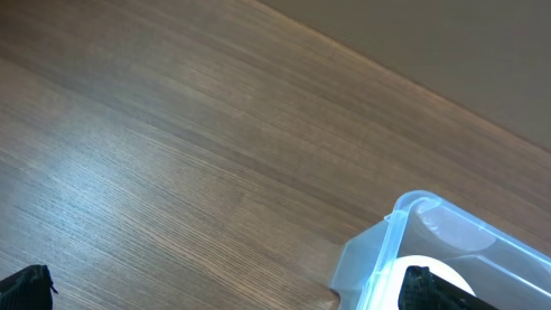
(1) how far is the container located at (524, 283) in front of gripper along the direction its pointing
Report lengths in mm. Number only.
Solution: 179
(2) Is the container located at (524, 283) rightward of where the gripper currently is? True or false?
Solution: true
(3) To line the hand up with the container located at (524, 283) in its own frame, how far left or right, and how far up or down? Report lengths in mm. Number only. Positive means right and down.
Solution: (277, 183)
